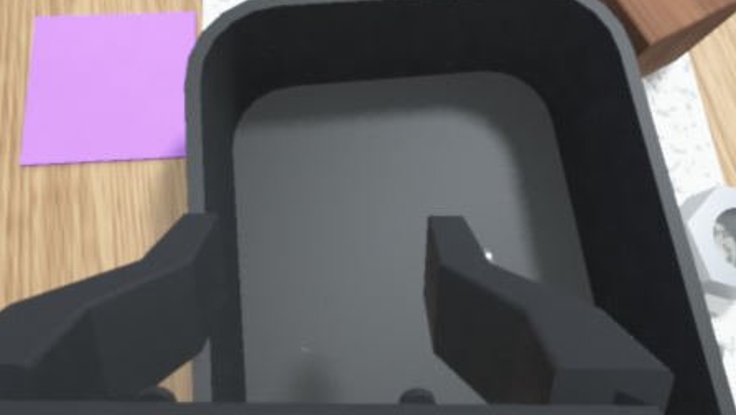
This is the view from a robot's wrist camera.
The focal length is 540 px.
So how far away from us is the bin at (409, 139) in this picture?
About 22.4 cm.
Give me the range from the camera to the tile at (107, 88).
About 22.3 cm.
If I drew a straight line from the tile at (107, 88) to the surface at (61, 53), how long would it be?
About 2.6 cm.
